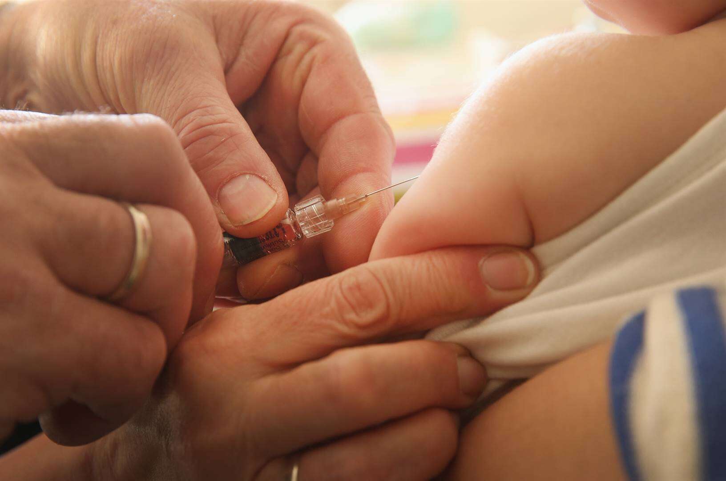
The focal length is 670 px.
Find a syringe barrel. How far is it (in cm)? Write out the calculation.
Location: (262, 242)
Endpoints: (223, 258), (299, 227)
Span in the image = sqrt((299 - 223)^2 + (258 - 227)^2) = 82 px
Real span ≈ 2.5 cm
Depth = focal length * real span / span in the image = 670 * 2.5 / 82 = 20.4 cm
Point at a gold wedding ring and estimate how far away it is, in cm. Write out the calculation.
Location: (137, 253)
Endpoints: (123, 298), (143, 213)
Span in the image = sqrt((143 - 123)^2 + (298 - 213)^2) = 87 px
Real span ≈ 1.8 cm
Depth = focal length * real span / span in the image = 670 * 1.8 / 87 = 13.9 cm
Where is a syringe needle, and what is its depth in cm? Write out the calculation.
Location: (390, 186)
Endpoints: (363, 196), (420, 176)
Span in the image = sqrt((420 - 363)^2 + (196 - 176)^2) = 60 px
Real span ≈ 1.8 cm
Depth = focal length * real span / span in the image = 670 * 1.8 / 60 = 20.1 cm
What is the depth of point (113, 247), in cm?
13.4
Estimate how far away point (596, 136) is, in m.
0.142
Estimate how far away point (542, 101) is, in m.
0.147
